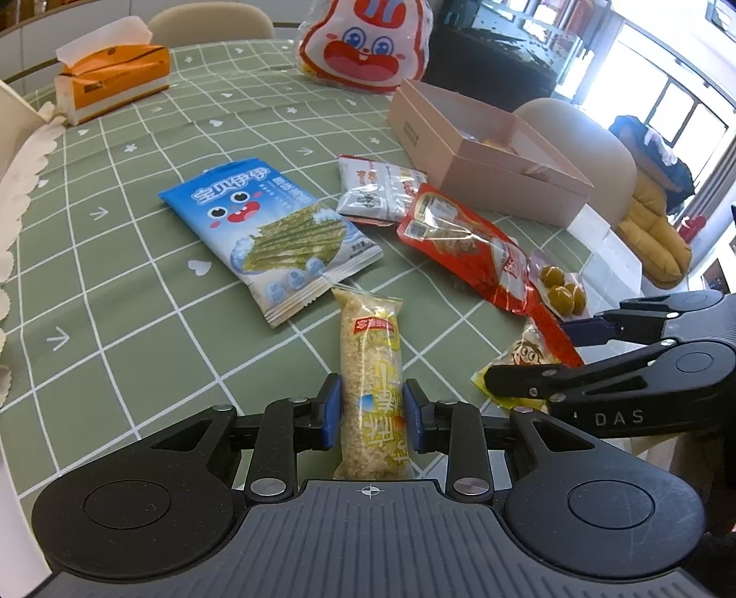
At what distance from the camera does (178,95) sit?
0.350 meters

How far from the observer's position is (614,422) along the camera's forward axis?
0.330 ft

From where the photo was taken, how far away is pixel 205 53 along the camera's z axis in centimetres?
43.6

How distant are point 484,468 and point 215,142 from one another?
1.121ft

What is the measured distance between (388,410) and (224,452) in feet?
0.246

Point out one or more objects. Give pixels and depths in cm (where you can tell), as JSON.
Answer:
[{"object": "orange tissue box", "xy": [112, 77]}, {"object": "rabbit bag", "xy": [363, 41], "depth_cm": 42.0}, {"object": "green checked tablecloth", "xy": [115, 275], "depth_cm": 17.0}, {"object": "blue seaweed pack", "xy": [272, 234], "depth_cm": 20.2}]

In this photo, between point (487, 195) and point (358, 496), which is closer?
point (358, 496)

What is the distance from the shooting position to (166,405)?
138mm

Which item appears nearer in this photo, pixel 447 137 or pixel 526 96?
pixel 447 137

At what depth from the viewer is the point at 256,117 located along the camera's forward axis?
343 mm

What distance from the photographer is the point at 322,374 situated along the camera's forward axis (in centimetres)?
17.3

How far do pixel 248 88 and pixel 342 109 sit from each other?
0.147 meters

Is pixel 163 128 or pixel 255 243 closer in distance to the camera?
pixel 255 243

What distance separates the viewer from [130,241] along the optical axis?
0.189 metres

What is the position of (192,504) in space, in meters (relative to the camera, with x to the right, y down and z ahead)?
(-0.033, 0.038, 0.051)

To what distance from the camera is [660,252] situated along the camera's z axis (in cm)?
144.5

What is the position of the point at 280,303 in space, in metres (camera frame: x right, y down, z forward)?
(-0.048, 0.000, 0.181)

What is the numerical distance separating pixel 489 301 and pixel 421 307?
6.1 cm
